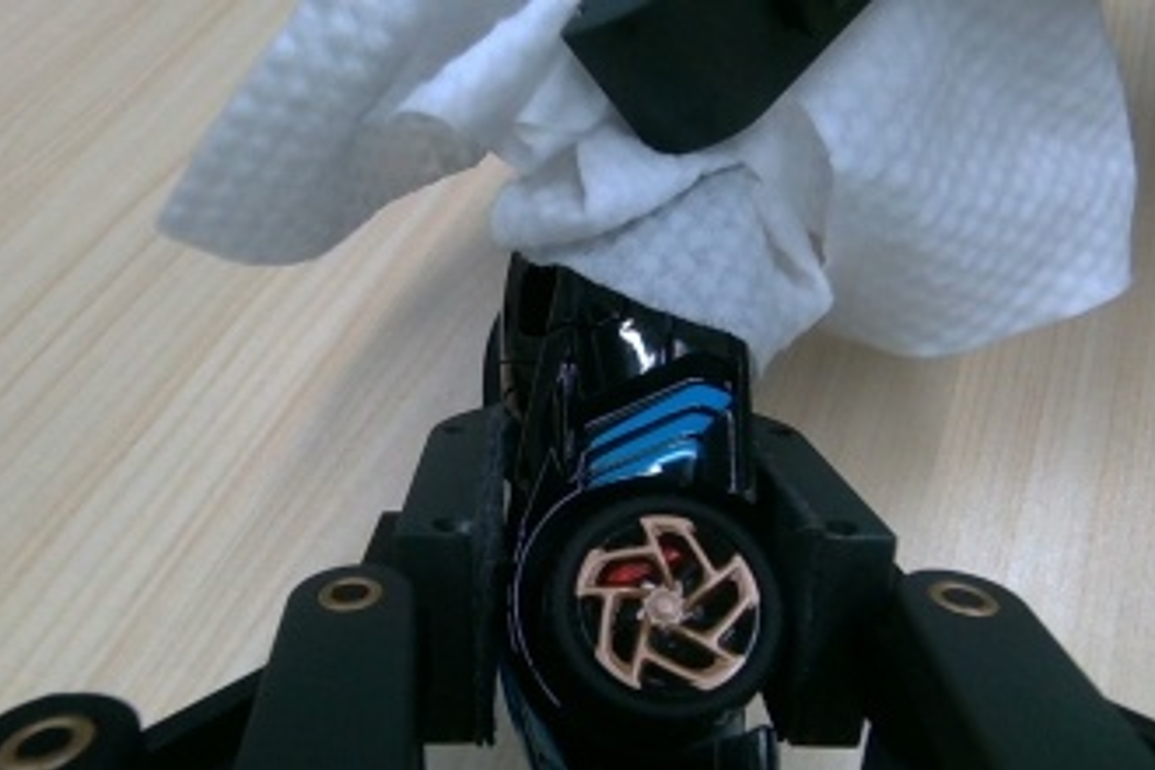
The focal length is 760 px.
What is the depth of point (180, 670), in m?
0.14
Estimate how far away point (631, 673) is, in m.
0.07
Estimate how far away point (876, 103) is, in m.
0.09
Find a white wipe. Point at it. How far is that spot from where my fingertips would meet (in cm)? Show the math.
Where the fingertips would meet: at (611, 463), depth ≈ 11.2 cm
White wipe: at (904, 215), depth ≈ 9.2 cm
Ahead = object depth - fingertip depth = 9.2 - 11.2 = -2.0 cm
Right of the fingertips ≈ 3.4 cm
Down from the fingertips ≈ -3.1 cm
Distance = √(ahead² + right² + down²) = √((-2.0)² + 3.4² + (-3.1)²) = 5.0 cm
